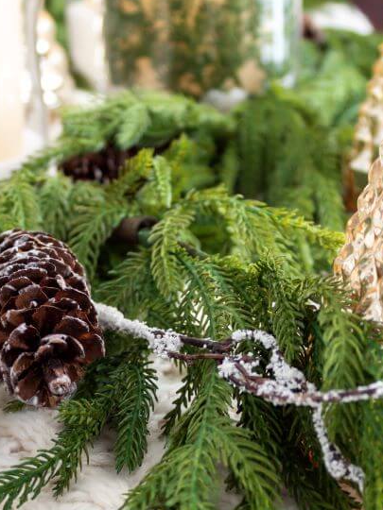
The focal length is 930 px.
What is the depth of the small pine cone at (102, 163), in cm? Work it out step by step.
Edges: (64, 175), (137, 149)
True span ≈ 5.0 cm
Span in pixels = √((137 - 64)² + (175 - 149)²) = 77 px
Distance = focal length × true span / span in pixels = 930 × 5.0 / 77 = 60.4 cm
